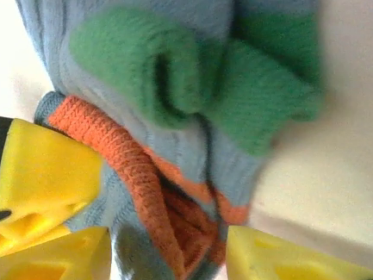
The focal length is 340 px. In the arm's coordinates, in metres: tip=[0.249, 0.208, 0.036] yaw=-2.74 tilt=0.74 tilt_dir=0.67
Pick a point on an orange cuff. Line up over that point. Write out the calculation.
Orange cuff: at (140, 165)
Spot straight below the gripper: (169, 243)
Offset right in the picture ≈ -0.019 m
Offset up in the picture ≈ 0.012 m
Picture right, in the arm's axes = (cos(yaw), sin(yaw)) = (cos(-2.74), sin(-2.74)) = (-0.920, -0.391)
Picture up, in the arm's axes = (-sin(yaw), cos(yaw)) = (0.391, -0.920)
Move = offset right * picture right + offset up * picture up = -0.019 * (-0.920, -0.391) + 0.012 * (0.391, -0.920) = (0.022, -0.004) m
Goal = tip + move = (0.249, 0.208) + (0.022, -0.004) = (0.271, 0.204) m
Distance to move = sqrt(0.022^2 + (-0.004)^2) = 0.022 m
Already lined up (within 0.02 m)? 0.022 >= 0.02, so no
